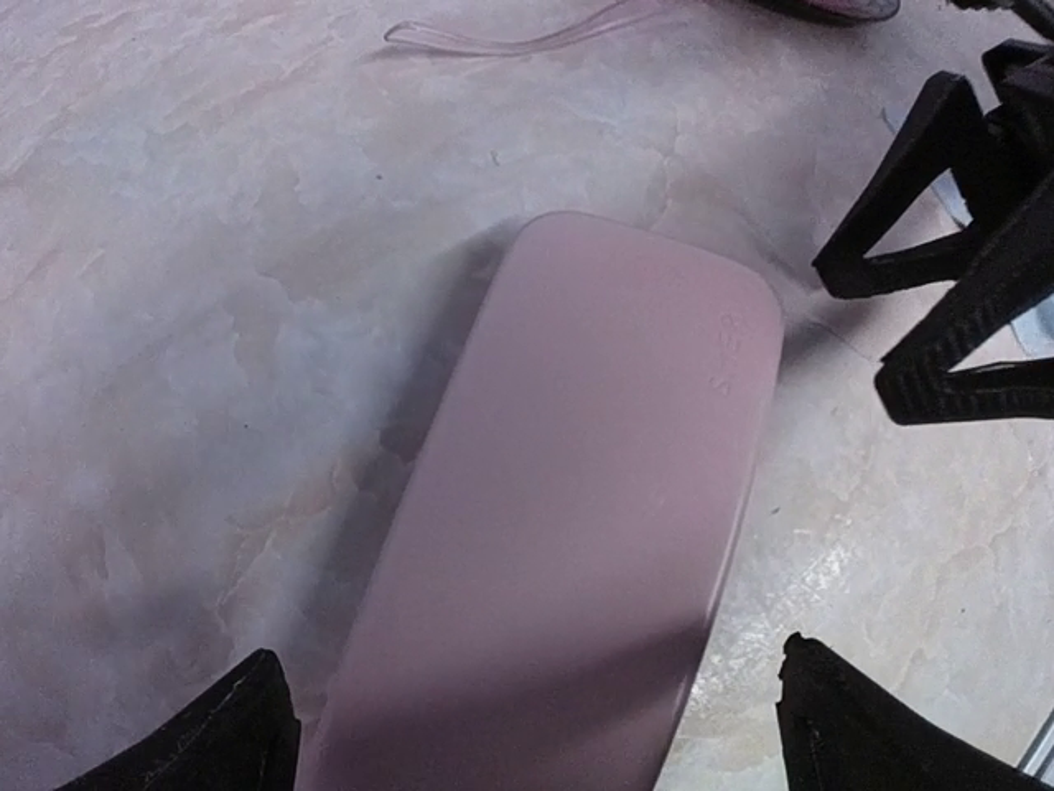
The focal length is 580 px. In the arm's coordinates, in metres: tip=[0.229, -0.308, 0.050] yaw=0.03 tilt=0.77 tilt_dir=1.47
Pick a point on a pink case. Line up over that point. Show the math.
Pink case: at (532, 627)
Spot straight below the gripper: (530, 676)
Offset right in the image ≈ 0.000 m
Offset up in the image ≈ 0.010 m
Image right, in the arm's axes = (cos(yaw), sin(yaw)) = (cos(0.03), sin(0.03)) = (1.000, 0.030)
Image up, in the arm's axes = (-sin(yaw), cos(yaw)) = (-0.030, 1.000)
Move = offset right · image right + offset up · image up = 0.000 · (1.000, 0.030) + 0.010 · (-0.030, 1.000) = (0.000, 0.010) m
Target = tip + move = (0.229, -0.308) + (0.000, 0.010) = (0.229, -0.298) m
Length of the move = √(0.000² + 0.010²) = 0.010 m
Already lined up (within 0.02 m)? 0.010 < 0.02, so yes
